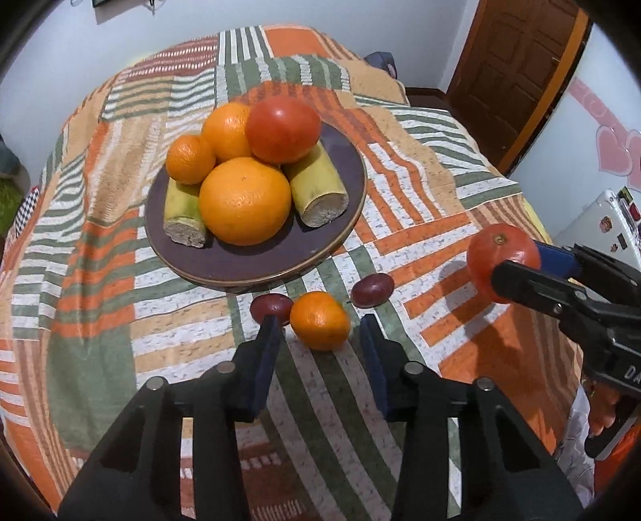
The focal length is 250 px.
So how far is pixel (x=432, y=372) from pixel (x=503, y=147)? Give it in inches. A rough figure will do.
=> 78 inches.
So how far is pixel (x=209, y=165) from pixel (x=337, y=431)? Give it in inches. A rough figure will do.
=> 7 inches.
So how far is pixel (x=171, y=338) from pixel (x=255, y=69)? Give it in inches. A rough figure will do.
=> 15 inches.
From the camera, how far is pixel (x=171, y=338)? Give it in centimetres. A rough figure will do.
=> 14 centimetres.
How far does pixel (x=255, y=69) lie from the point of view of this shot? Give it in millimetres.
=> 295 millimetres.
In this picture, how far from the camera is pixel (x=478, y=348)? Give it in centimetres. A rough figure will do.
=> 13 centimetres.
